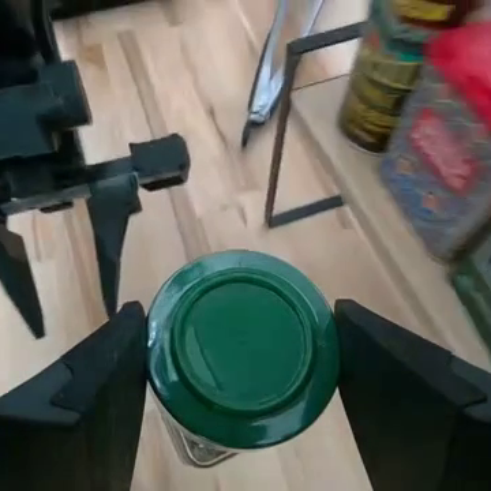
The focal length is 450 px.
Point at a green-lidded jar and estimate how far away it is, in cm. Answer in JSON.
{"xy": [240, 340], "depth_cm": 9.7}
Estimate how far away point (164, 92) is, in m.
0.498
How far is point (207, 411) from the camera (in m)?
0.092
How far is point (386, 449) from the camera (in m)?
0.079
